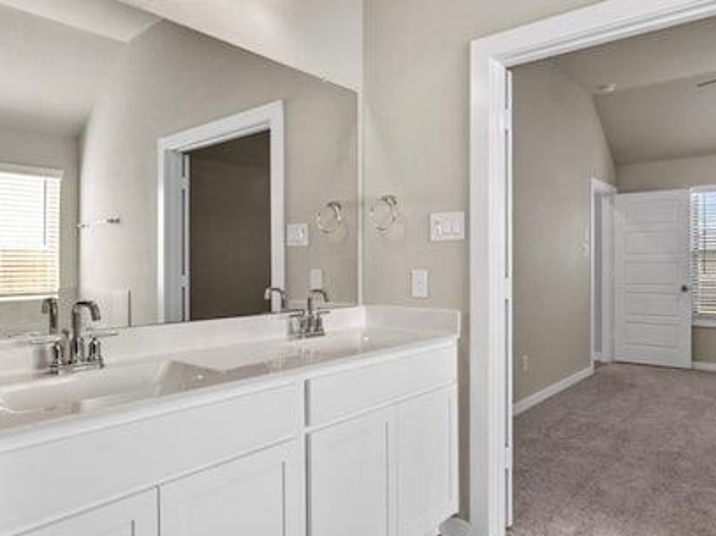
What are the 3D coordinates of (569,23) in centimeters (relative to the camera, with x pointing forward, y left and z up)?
(195, -77, 89)

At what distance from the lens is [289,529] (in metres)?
1.59

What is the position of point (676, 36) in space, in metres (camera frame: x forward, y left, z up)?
(3.94, -2.37, 1.72)

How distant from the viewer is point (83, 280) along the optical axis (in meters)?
1.73

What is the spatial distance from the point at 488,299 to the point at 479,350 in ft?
0.71

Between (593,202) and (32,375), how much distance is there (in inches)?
237

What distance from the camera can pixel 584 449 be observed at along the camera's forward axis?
3.43 metres

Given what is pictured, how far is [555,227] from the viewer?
4.87 metres

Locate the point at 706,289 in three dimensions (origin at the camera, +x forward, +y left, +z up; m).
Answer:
(6.01, -3.89, -0.23)

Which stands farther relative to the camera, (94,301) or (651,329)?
(651,329)

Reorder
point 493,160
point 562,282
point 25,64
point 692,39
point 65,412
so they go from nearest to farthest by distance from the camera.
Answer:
point 65,412, point 25,64, point 493,160, point 692,39, point 562,282

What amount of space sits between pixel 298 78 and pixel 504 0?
90 cm

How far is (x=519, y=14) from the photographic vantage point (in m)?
2.10

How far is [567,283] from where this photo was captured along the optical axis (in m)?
5.13

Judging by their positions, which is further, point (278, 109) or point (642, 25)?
point (278, 109)

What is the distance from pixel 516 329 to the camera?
4.30 metres

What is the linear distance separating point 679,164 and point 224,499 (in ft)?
20.8

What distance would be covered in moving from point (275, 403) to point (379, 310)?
1.10 meters

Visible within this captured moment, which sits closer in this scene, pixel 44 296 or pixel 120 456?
pixel 120 456

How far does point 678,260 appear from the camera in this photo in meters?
5.98

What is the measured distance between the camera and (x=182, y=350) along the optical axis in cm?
194

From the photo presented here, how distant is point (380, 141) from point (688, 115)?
4.40 m

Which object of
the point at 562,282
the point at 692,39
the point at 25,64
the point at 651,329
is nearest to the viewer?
the point at 25,64
